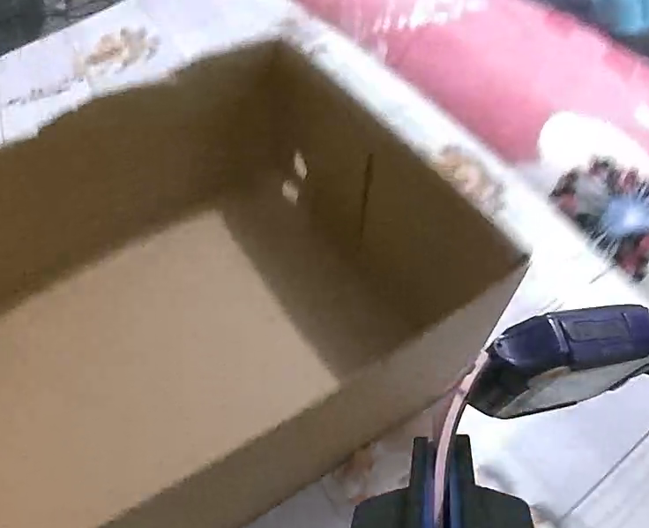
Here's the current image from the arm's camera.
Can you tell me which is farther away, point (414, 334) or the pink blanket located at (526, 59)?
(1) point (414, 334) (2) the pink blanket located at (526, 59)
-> 2
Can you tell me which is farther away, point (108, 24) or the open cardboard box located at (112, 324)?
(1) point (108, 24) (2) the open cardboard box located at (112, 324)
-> 1
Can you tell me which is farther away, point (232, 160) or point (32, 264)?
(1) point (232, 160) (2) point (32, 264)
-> 1
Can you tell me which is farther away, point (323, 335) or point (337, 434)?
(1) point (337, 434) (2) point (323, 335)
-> 2
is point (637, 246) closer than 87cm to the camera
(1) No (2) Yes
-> 2
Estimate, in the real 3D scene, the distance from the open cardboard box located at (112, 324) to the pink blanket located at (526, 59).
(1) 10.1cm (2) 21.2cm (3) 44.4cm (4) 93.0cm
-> 3
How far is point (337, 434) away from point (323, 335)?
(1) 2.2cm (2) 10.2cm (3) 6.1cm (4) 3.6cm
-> 2
